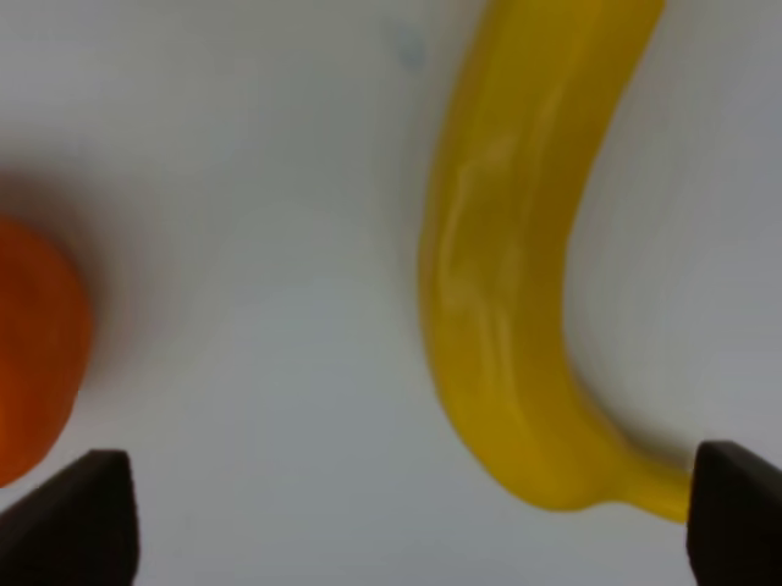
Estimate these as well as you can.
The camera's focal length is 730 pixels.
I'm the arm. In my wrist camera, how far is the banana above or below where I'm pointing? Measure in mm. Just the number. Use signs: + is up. +58
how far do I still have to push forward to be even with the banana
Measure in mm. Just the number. 77
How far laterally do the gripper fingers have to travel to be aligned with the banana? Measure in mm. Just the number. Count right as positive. +33
